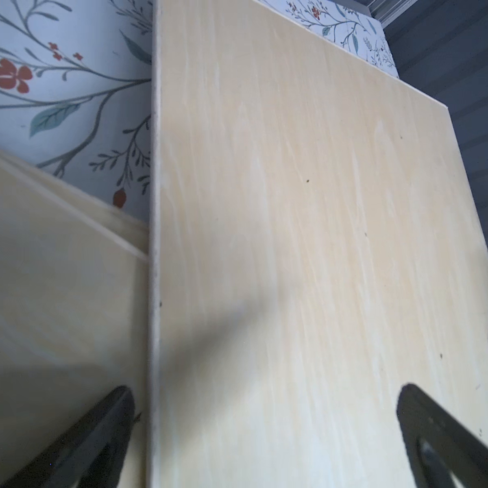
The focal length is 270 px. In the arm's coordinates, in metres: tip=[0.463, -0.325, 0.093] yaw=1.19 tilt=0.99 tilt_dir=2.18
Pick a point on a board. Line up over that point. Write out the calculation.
Board: at (324, 295)
Going straight down, the gripper lands at: (224, 388)
Gap right in the picture ≈ 0.059 m
Gap up in the picture ≈ 0.040 m
Picture right, in the arm's axes = (cos(yaw), sin(yaw)) = (cos(1.19), sin(1.19)) = (0.372, 0.928)
Picture up, in the arm's axes = (-sin(yaw), cos(yaw)) = (-0.928, 0.372)
Move = gap right × picture right + gap up × picture up = 0.059 × (0.372, 0.928) + 0.040 × (-0.928, 0.372) = (-0.015, 0.070) m
Target = tip + move = (0.463, -0.325) + (-0.015, 0.070) = (0.448, -0.255) m
Distance to move = √((-0.015)² + 0.070²) = 0.072 m
Lined up before moving (within 0.02 m)? 0.072 ≥ 0.02, so no
